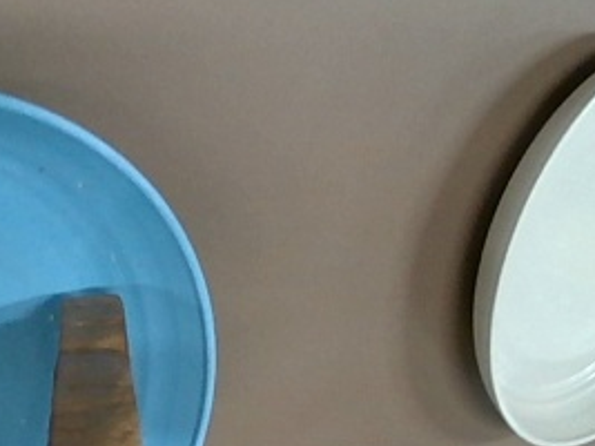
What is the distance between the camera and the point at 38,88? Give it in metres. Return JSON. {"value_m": 0.237}
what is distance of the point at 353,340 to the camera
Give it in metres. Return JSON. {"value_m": 0.355}
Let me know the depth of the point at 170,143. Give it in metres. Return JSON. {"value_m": 0.271}
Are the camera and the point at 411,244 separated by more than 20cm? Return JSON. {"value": true}
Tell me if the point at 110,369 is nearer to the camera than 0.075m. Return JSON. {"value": false}
